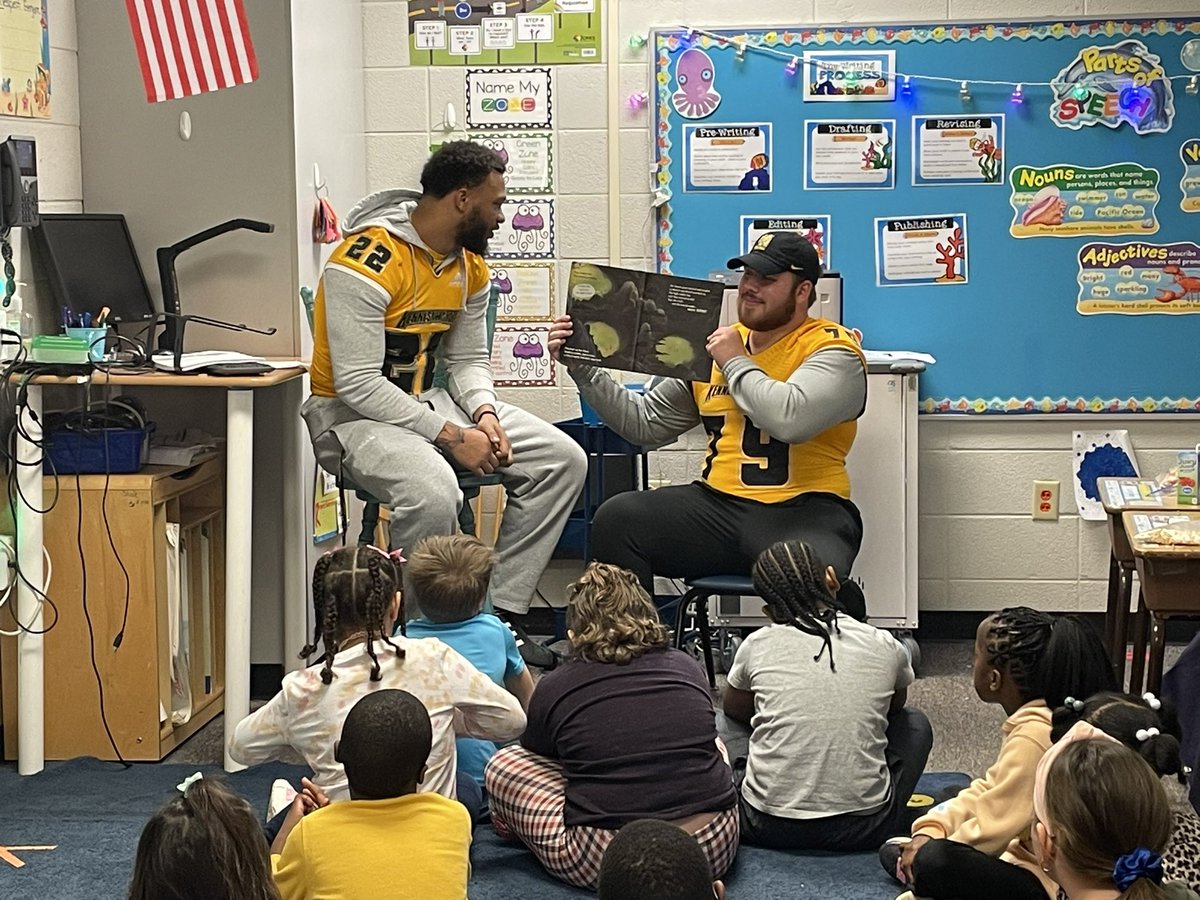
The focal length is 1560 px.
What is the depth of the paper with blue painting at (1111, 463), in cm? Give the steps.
Opposite edges: (1105, 430), (1104, 521)
True span ≈ 28.4 cm
Apparent span = √((1105 - 1104)² + (521 - 430)²) = 91 px
Depth = focal length · true span / apparent span = 1560 · 28.4 / 91 = 486.9 cm
